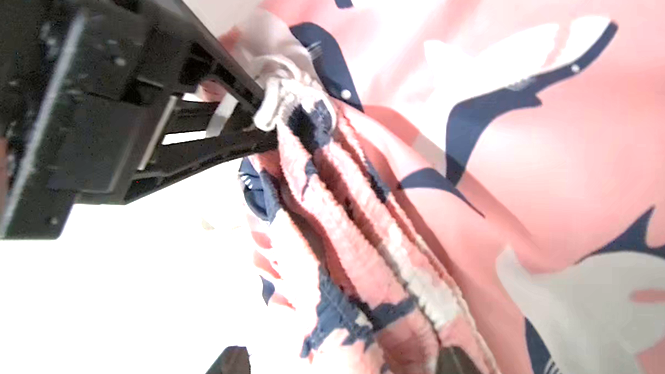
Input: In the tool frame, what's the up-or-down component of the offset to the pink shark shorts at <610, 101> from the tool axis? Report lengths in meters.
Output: up by 0.036
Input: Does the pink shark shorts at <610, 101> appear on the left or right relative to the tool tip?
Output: right
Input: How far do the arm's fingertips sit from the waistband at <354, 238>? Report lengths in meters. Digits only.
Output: 0.060
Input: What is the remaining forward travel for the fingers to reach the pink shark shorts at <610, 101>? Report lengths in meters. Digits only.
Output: 0.090
